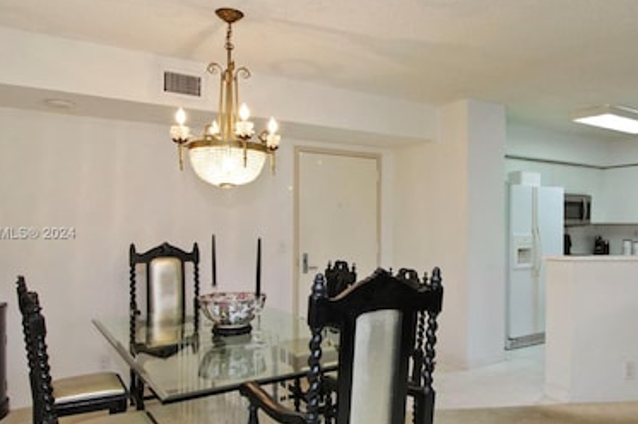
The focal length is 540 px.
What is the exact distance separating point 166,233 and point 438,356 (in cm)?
272

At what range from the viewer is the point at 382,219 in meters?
5.63

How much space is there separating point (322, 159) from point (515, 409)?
2.85m

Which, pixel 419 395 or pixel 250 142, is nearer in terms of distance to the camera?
pixel 419 395

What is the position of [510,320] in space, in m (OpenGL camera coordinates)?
(1.95, -1.11, -5.27)

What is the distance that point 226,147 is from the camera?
9.52 ft

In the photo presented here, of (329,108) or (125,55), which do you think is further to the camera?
(329,108)

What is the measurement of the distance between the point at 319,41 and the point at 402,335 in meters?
2.27

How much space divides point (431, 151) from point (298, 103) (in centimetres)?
152

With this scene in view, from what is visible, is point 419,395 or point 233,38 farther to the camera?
point 233,38

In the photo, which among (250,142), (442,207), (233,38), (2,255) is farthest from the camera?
(442,207)

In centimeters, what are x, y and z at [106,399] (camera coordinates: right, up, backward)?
(-103, -94, -288)

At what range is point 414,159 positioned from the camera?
5459 mm

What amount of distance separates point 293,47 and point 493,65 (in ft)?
4.63

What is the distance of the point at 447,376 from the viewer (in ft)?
15.0

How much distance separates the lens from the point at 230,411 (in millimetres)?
3792

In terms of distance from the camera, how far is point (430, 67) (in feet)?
12.8

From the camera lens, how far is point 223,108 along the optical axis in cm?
352

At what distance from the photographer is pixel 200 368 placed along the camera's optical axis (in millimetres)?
2493

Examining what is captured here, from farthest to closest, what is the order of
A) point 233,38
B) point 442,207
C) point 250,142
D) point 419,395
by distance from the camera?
point 442,207 → point 233,38 → point 250,142 → point 419,395

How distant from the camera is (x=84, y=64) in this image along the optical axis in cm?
372

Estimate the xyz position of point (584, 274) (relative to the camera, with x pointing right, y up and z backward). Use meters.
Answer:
(1.97, -0.46, -3.78)

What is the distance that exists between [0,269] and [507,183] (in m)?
4.48
